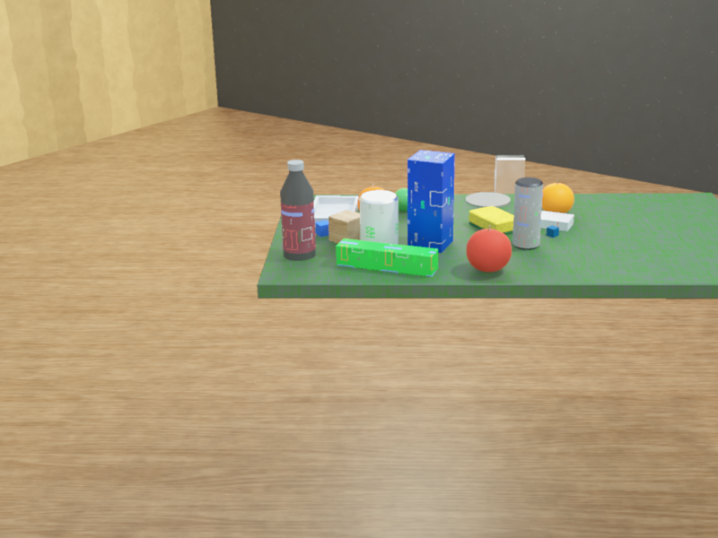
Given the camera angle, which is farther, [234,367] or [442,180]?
[234,367]

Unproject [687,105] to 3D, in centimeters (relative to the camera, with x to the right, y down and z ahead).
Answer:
(140.4, -69.9, 419.4)

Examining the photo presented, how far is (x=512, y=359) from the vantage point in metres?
2.890

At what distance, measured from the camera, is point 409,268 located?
1.810m

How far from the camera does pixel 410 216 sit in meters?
1.906

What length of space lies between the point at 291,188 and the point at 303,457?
85.8 cm

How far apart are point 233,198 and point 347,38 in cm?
134.9

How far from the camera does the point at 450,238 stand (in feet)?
6.379

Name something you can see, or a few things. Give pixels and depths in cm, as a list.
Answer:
- sponge (492, 220): 198.8 cm

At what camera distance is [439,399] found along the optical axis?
268.3 cm

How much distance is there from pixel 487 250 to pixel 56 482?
124.5 centimetres

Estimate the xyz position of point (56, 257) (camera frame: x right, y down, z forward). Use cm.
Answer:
(-114.2, -4.2, 370.5)

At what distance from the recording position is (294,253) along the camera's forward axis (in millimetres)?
1880

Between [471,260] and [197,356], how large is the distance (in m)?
1.368

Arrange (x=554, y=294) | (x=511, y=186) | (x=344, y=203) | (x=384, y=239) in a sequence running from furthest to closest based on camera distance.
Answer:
1. (x=511, y=186)
2. (x=344, y=203)
3. (x=384, y=239)
4. (x=554, y=294)

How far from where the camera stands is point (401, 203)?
83.07 inches

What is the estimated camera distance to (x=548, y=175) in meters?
4.545
